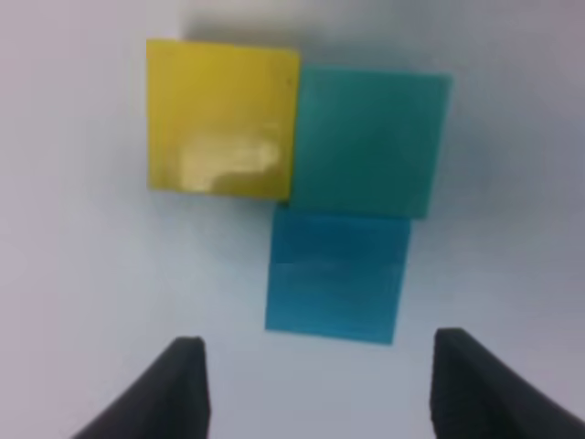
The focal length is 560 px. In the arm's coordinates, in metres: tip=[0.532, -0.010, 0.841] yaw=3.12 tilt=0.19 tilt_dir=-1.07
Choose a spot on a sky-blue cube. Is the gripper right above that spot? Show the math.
Sky-blue cube: pixel (336, 275)
Going straight down, the gripper lands at: (312, 290)
Offset right in the image ≈ 0.007 m
Offset up in the image ≈ 0.004 m
Image right, in the arm's axes = (cos(yaw), sin(yaw)) = (cos(3.12), sin(3.12)) = (-1.000, 0.022)
Image up, in the arm's axes = (-sin(yaw), cos(yaw)) = (-0.022, -1.000)
Move = offset right × image right + offset up × image up = 0.007 × (-1.000, 0.022) + 0.004 × (-0.022, -1.000) = (-0.007, -0.004) m
Goal = tip + move = (0.532, -0.010) + (-0.007, -0.004) = (0.525, -0.014) m
Length of the move = √((-0.007)² + (-0.004)²) = 0.008 m
Lined up (within 0.02 m)? 0.008 < 0.02, so yes
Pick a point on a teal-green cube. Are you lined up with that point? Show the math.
Teal-green cube: pixel (368, 142)
Going straight down, the gripper lands at: (312, 290)
Offset right in the image ≈ 0.014 m
Offset up in the image ≈ 0.042 m
Image right, in the arm's axes = (cos(yaw), sin(yaw)) = (cos(3.12), sin(3.12)) = (-1.000, 0.022)
Image up, in the arm's axes = (-sin(yaw), cos(yaw)) = (-0.022, -1.000)
Move = offset right × image right + offset up × image up = 0.014 × (-1.000, 0.022) + 0.042 × (-0.022, -1.000) = (-0.015, -0.042) m
Goal = tip + move = (0.532, -0.010) + (-0.015, -0.042) = (0.517, -0.052) m
Length of the move = √((-0.015)² + (-0.042)²) = 0.045 m
Lined up (within 0.02 m)? 0.045 ≥ 0.02, so no
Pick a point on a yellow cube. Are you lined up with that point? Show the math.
Yellow cube: pixel (222, 119)
Going straight down, the gripper lands at: (312, 290)
Offset right in the image ≈ -0.024 m
Offset up in the image ≈ 0.048 m
Image right, in the arm's axes = (cos(yaw), sin(yaw)) = (cos(3.12), sin(3.12)) = (-1.000, 0.022)
Image up, in the arm's axes = (-sin(yaw), cos(yaw)) = (-0.022, -1.000)
Move = offset right × image right + offset up × image up = -0.024 × (-1.000, 0.022) + 0.048 × (-0.022, -1.000) = (0.023, -0.049) m
Goal = tip + move = (0.532, -0.010) + (0.023, -0.049) = (0.555, -0.059) m
Length of the move = √(0.023² + (-0.049)²) = 0.054 m
Lined up (within 0.02 m)? 0.054 ≥ 0.02, so no
